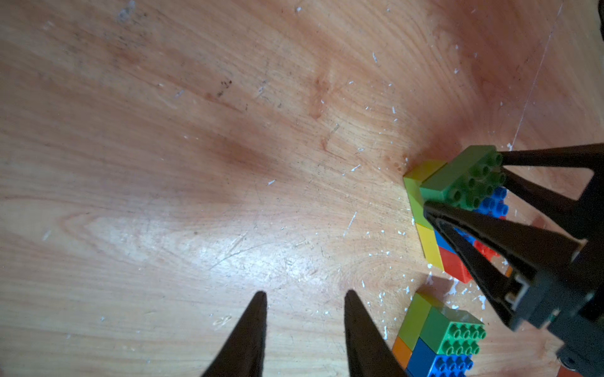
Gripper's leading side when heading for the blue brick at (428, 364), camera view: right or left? Right.
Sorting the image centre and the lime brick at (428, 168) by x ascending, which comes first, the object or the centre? The centre.
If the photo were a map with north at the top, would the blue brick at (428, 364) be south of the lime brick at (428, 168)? Yes.
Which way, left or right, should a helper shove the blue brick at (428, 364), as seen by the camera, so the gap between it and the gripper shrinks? Left.
